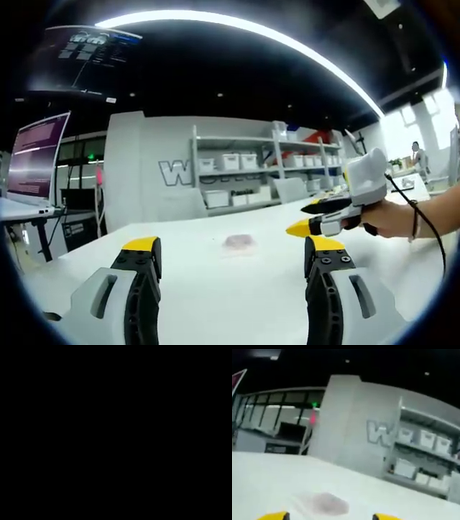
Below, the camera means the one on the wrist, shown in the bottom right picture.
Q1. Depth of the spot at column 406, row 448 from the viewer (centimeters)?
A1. 249.0 centimeters

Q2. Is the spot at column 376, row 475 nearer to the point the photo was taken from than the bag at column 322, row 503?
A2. no

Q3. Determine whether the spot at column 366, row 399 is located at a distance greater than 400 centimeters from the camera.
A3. no

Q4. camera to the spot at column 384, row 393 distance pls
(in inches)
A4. 113.0 inches

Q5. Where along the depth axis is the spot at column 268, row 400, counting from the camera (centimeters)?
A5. 429.4 centimeters

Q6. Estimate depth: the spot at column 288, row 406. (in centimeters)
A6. 401.7 centimeters

